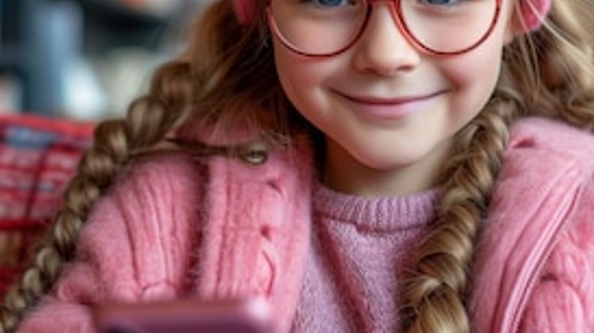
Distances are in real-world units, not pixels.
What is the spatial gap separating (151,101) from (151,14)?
12.2 ft

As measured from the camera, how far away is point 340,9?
42.3 inches

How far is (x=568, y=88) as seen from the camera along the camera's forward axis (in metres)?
1.27

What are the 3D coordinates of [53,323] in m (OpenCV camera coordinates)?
(-0.21, 0.14, 1.10)

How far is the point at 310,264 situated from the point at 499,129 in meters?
0.21

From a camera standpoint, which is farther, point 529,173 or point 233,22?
point 233,22

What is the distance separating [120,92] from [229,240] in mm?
3397

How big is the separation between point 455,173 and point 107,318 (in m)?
0.55

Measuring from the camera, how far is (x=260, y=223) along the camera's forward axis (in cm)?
113

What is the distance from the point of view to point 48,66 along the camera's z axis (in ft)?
12.2

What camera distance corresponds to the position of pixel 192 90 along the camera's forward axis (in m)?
1.28

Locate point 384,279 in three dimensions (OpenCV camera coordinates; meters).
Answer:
(0.08, 0.10, 1.16)

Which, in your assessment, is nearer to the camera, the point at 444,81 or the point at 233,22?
the point at 444,81

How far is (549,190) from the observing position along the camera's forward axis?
107 cm

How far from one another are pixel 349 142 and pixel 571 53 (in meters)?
0.29

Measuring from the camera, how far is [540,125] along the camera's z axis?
1205 mm

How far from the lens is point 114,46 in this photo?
5.01 meters

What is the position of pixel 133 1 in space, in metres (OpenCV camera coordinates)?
(-0.61, -0.62, 4.70)

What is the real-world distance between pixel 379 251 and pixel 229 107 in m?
0.21

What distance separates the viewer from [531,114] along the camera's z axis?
1.27 m
